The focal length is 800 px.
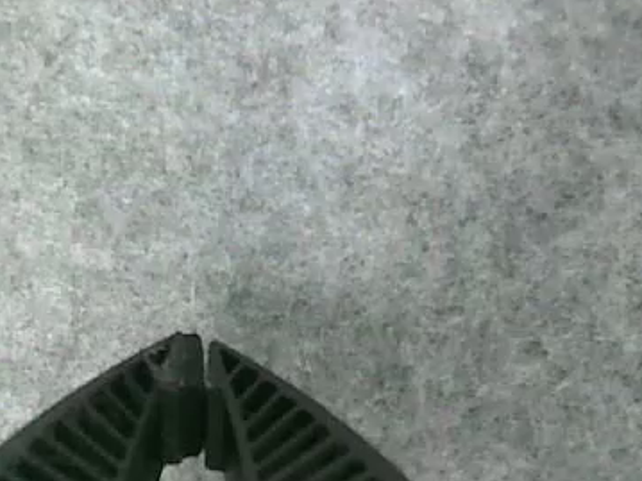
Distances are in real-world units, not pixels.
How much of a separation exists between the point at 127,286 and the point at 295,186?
0.112ft

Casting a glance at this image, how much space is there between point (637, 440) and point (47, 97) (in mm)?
117

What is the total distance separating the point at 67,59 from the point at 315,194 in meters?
0.051

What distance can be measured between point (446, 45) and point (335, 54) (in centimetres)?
2.0

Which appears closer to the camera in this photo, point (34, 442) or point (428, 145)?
point (34, 442)

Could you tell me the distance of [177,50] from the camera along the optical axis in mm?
142

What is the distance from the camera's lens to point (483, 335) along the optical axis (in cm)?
14.1

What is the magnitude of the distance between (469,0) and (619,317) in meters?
0.061

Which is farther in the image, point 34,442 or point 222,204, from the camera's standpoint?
point 222,204

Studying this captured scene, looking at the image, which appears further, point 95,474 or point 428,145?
point 428,145

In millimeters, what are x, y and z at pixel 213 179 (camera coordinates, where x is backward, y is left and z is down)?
(-140, 19, -11)

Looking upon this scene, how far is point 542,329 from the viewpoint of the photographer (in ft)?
0.464

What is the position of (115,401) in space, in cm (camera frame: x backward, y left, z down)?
(-10.7, 2.8, 2.2)

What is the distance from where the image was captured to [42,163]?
139mm

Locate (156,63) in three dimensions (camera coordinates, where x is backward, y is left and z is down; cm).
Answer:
(-14.2, 2.9, -3.2)

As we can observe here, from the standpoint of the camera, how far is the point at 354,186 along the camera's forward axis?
0.465ft

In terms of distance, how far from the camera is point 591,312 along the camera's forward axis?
0.142 metres

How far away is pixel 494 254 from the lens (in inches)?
5.60

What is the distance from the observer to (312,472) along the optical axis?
0.098m

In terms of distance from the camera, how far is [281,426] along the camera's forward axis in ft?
0.342
